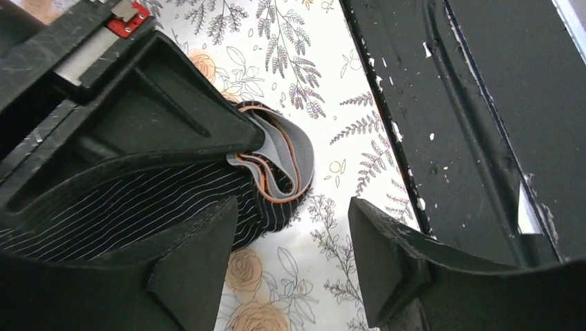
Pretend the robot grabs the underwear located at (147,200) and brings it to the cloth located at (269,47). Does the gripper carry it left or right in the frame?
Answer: right
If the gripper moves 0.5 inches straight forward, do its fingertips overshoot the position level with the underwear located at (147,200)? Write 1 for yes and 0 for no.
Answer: 0
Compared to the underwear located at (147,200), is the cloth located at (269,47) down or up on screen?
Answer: up
